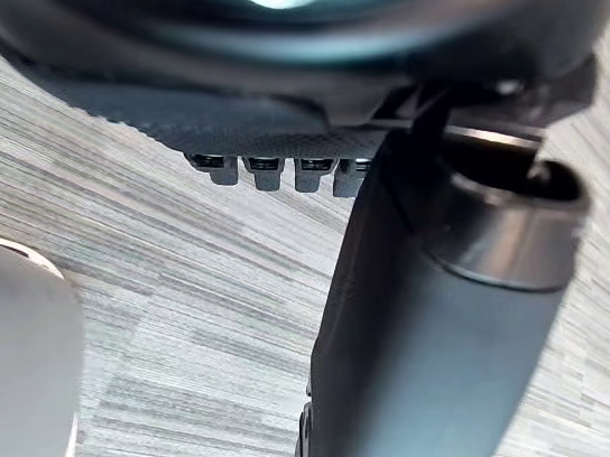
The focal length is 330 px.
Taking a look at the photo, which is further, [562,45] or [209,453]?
[209,453]

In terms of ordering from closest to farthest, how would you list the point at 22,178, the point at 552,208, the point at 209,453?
the point at 552,208 < the point at 22,178 < the point at 209,453

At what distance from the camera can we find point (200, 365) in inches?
21.68

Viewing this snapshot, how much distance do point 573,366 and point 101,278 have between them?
1.334 metres

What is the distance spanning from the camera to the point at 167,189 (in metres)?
0.536

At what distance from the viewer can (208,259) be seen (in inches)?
22.16

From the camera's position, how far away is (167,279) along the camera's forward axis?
0.531m

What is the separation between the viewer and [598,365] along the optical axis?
1.137m

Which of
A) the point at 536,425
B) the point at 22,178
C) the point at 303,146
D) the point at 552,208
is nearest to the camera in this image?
the point at 552,208

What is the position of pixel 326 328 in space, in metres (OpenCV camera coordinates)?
(0.004, 0.019, 0.063)

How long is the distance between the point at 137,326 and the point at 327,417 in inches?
20.96

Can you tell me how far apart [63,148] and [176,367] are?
373 mm

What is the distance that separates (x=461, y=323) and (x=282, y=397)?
0.649 m

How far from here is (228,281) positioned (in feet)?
1.897

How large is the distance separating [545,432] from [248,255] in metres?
1.037

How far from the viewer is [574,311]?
1081 mm

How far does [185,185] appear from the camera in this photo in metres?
0.550

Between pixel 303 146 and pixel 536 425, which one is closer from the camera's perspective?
pixel 303 146

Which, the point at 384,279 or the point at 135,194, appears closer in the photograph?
the point at 384,279

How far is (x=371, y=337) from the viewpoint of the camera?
1.98 inches

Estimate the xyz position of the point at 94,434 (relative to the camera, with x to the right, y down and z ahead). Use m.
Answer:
(-0.308, 0.302, 0.478)

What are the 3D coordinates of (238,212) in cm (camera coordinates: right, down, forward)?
(-12.0, -2.9, 59.1)

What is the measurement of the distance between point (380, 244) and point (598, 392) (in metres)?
1.562
